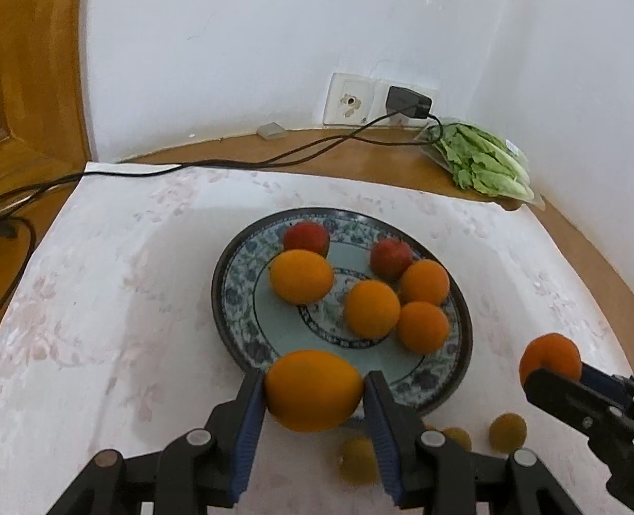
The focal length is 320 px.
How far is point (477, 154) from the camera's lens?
1.404 feet

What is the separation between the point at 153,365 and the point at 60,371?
0.063m

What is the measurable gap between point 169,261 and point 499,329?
0.876ft

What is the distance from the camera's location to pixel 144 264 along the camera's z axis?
20.2 cm

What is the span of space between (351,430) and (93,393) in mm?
146

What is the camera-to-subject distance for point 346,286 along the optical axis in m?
0.221

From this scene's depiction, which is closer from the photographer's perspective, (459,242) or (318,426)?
(318,426)

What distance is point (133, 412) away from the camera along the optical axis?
0.425 feet

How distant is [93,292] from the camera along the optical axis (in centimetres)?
17.5

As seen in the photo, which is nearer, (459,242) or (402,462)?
(402,462)

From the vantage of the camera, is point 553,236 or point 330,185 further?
point 553,236

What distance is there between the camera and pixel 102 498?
43 millimetres

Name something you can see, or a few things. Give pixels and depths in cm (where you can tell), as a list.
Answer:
- cable (233,164)
- blue patterned plate (243,326): 17.4 cm
- yellow-orange fruit (313,391): 9.9 cm

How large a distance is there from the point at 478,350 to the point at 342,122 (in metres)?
0.402

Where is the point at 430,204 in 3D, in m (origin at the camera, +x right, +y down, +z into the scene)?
(0.133, -0.065, 0.353)

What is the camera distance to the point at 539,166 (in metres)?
0.543

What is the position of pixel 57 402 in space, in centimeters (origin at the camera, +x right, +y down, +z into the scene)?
(-14.5, 7.5, 11.7)

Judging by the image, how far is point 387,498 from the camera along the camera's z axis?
12.4 centimetres
